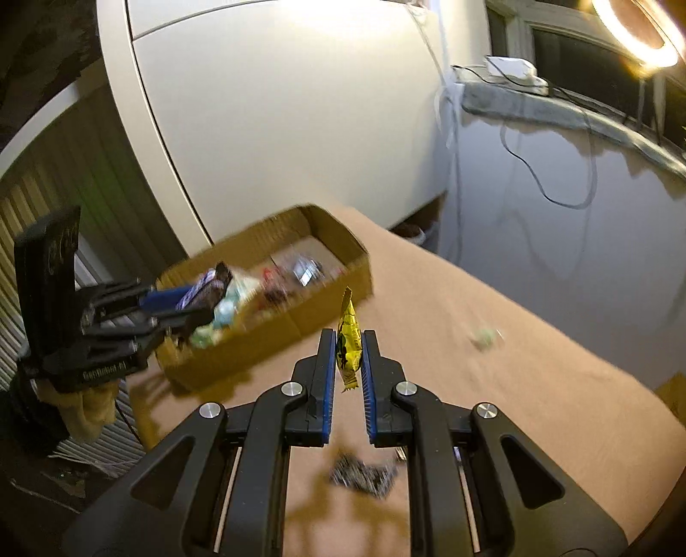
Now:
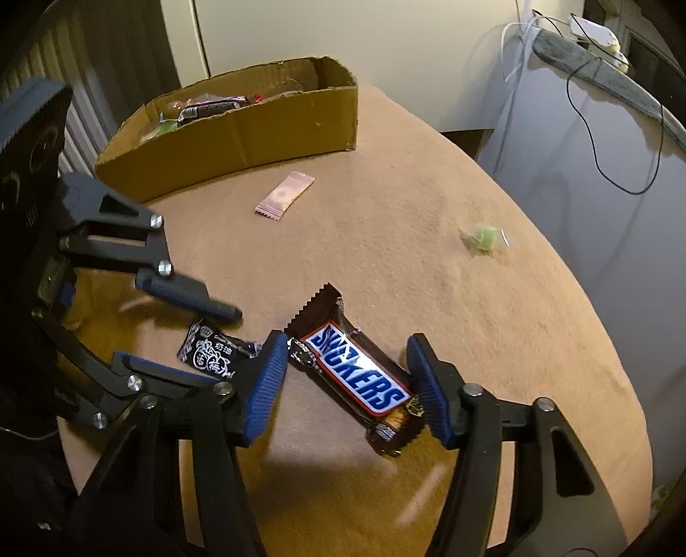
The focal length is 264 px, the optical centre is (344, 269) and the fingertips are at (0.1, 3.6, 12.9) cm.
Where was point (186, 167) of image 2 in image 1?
[255, 353]
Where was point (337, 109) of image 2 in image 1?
[359, 277]
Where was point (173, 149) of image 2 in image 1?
[242, 344]
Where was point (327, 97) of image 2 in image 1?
[352, 273]
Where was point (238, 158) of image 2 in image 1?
[295, 335]
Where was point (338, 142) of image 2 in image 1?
[361, 296]
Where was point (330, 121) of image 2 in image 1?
[355, 287]
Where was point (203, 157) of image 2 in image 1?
[268, 343]
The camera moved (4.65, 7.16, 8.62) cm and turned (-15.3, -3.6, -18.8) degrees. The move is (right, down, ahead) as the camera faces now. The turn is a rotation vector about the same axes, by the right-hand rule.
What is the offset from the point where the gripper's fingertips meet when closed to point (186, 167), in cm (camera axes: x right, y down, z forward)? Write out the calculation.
Match in image 1: (255, 353)
Lens distortion: too large to triangulate
Depth by eye ~ 18.6 cm
Right of the camera ~ -13.7 cm
Down from the camera ~ -8.9 cm
Offset = (right, down, depth) - fingertips = (-13.7, -8.9, 18.6) - (0.1, 3.6, 12.9) = (-13.8, -12.5, 5.7) cm
Between the fingers? no
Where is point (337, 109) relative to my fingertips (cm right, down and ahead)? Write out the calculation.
Match in image 1: (359, 277)
Lens distortion: too large to triangulate
Depth by eye ~ 18.5 cm
Right of the camera ~ -0.6 cm
Down from the camera ~ -12.9 cm
Offset = (right, down, depth) - fingertips = (-0.6, -12.9, 18.5) - (0.1, 3.6, 12.9) = (-0.7, -16.5, 5.6) cm
Between the fingers? no
